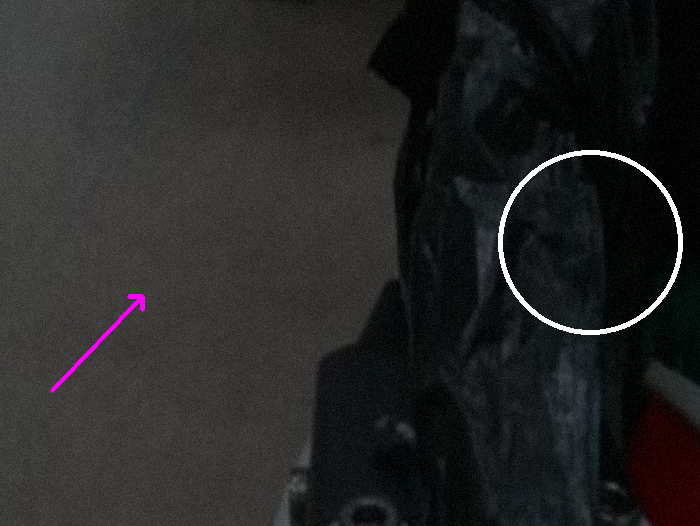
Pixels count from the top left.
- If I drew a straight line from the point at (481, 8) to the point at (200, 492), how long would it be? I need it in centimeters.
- 42.3 centimetres
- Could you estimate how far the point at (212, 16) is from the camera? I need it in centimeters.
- 82.0 centimetres
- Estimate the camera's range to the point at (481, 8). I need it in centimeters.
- 13.3 centimetres
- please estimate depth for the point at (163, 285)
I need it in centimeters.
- 61.8 centimetres
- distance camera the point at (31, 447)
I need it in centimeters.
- 55.1 centimetres
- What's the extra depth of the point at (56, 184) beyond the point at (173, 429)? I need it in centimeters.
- 17.2 centimetres
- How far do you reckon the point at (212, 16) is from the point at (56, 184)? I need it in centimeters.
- 22.0 centimetres
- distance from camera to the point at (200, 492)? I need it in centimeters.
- 50.8 centimetres
